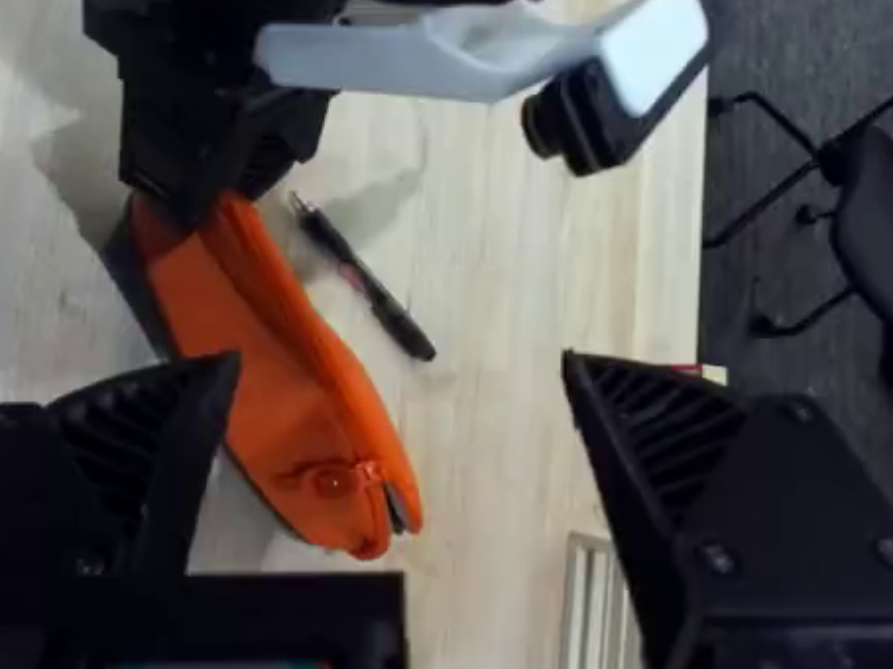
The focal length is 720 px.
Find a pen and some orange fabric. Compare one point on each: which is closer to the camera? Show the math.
Pen: at (319, 229), depth ≈ 44.3 cm
Orange fabric: at (311, 435), depth ≈ 35.3 cm
Compare the depths: 35.3 < 44.3
Answer: orange fabric
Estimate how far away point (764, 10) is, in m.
2.43
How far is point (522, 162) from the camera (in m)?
0.55
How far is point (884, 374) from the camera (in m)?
2.65
